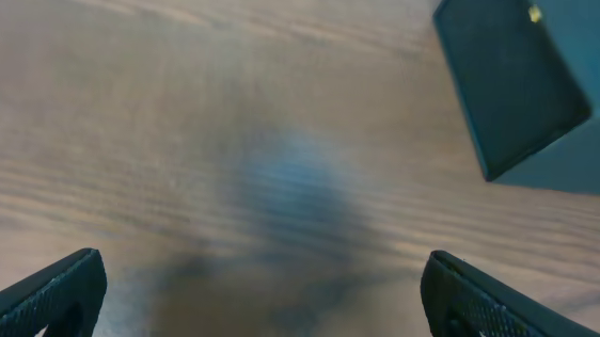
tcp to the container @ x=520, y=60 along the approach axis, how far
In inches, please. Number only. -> 6.1
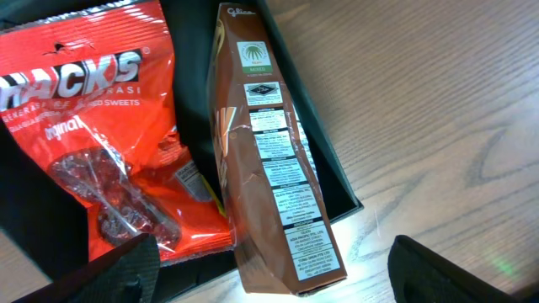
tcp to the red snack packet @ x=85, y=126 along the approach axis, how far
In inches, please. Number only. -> 2.5
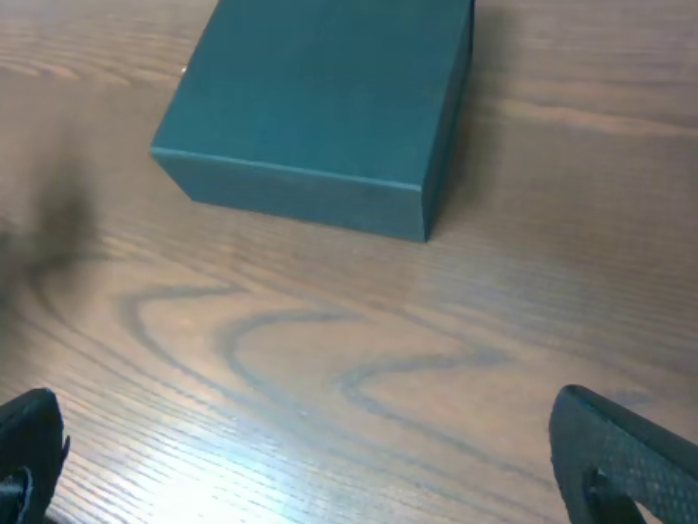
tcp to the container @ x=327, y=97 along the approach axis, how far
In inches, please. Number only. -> 11.2
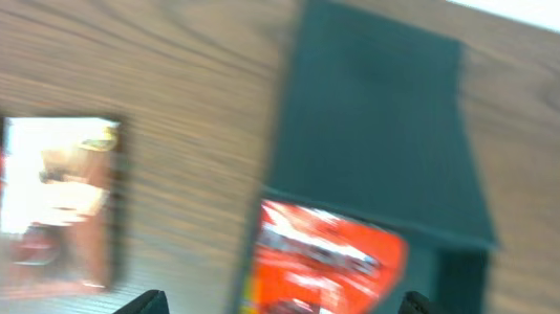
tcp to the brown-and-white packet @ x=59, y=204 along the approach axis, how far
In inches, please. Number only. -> 6.7
